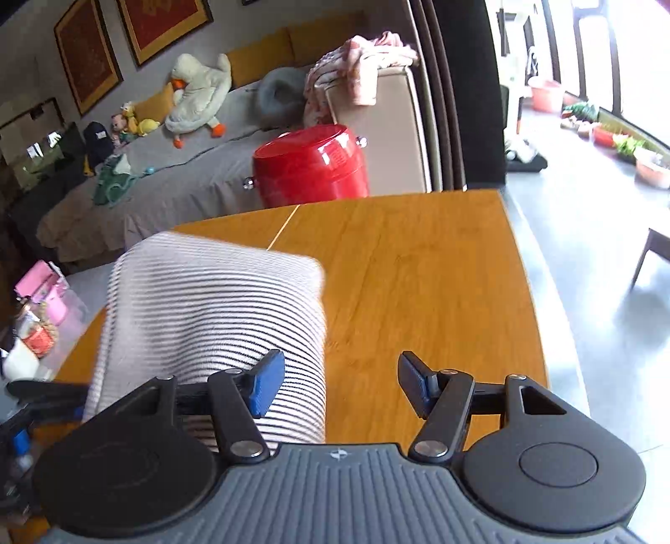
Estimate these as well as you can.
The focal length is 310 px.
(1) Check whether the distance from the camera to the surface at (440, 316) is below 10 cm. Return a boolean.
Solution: false
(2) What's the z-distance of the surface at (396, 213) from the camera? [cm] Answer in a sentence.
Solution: In camera coordinates, the surface at (396, 213) has a depth of 34.2 cm.
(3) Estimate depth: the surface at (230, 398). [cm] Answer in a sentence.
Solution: From the lens, the surface at (230, 398) is about 7.6 cm away.
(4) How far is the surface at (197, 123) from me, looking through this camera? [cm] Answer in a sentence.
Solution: The depth of the surface at (197, 123) is 141.4 cm.
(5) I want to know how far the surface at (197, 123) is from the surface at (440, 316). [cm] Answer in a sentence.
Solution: From the surface at (197, 123) to the surface at (440, 316) it is 171.7 cm.
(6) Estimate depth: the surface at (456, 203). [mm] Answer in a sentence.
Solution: Along the camera's viewing axis, the surface at (456, 203) is 331 mm out.
